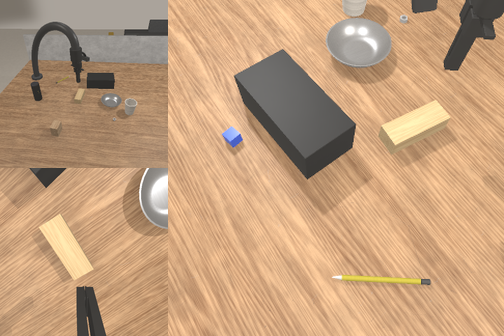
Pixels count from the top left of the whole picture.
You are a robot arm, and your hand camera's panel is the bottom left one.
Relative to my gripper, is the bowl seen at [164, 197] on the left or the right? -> right
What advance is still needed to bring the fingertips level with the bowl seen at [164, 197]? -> 152mm
